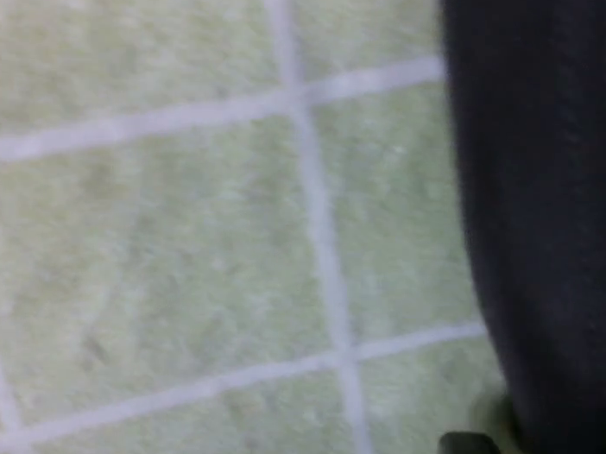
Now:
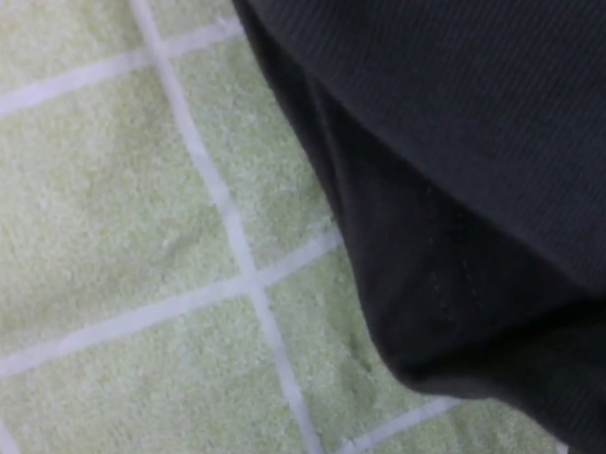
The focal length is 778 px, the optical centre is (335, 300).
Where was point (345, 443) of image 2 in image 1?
[347, 78]
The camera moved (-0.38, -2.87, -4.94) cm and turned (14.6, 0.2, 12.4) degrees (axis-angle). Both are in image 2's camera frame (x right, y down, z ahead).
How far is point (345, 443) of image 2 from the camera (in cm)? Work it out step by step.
Same point in image 1: (347, 78)
Lens distortion: small
Corrected for the turn = (347, 78) rotated by (-14.6, -0.2, -12.4) degrees = (319, 283)
Shift in y = 283 - 443 = -160 px
Pixels from centre = 283 - 300 = -17 px
Depth = (focal length * move down - pixels from centre * move ahead) / shift = (778 * (-2.87) - (-17) * (-4.94)) / (-160) = (-2232.86 - 83.98) / (-160) = -2316.84 / (-160) = 14.5 cm
